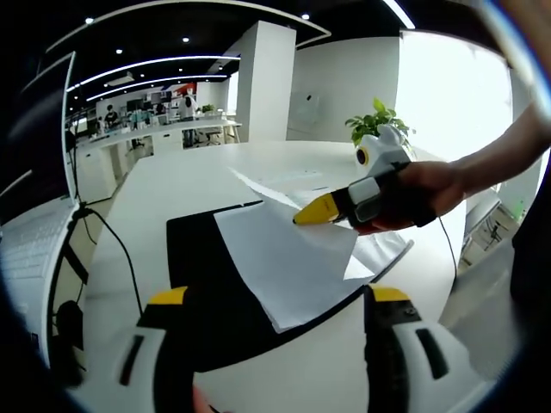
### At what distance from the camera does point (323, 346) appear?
6.7 in

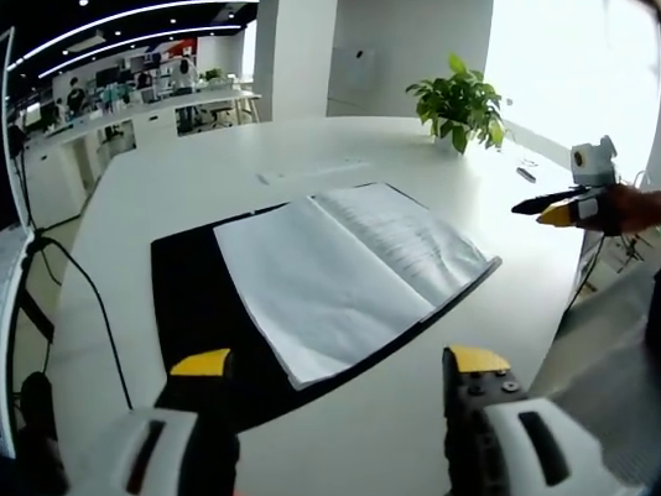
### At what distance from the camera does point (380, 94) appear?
111.3 in

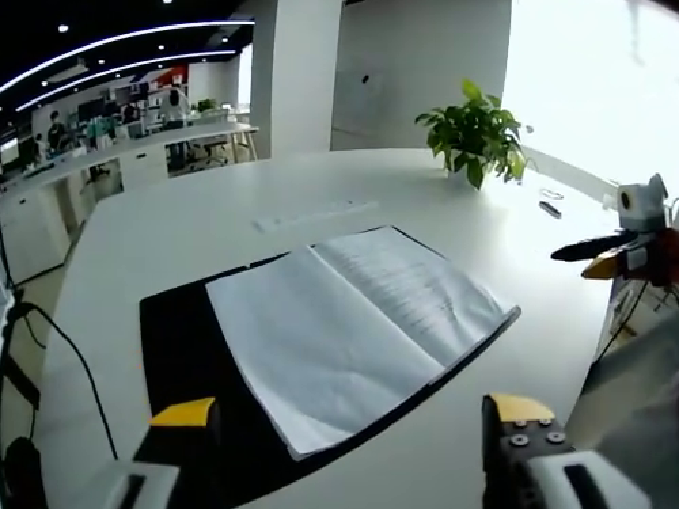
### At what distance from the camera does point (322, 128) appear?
116.9 in

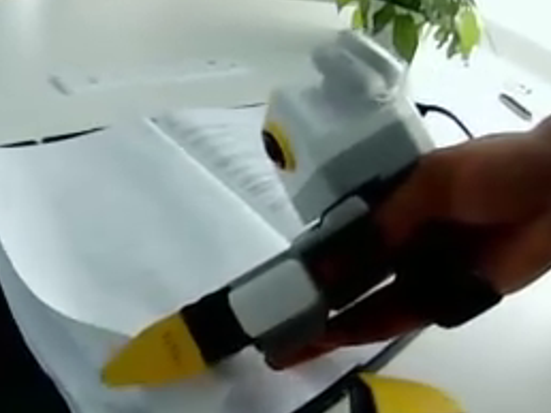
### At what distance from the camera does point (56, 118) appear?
15.8 in

